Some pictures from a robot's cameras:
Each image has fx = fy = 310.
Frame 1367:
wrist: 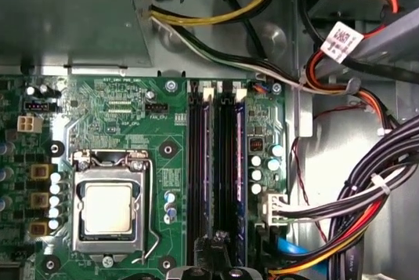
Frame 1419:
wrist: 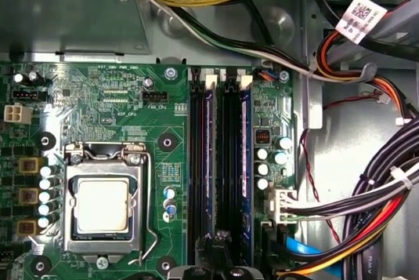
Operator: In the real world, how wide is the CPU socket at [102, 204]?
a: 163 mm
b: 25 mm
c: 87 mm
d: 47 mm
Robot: d
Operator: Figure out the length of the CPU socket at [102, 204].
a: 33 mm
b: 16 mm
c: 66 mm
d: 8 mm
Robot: c
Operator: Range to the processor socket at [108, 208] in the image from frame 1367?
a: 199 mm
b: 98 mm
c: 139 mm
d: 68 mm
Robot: a
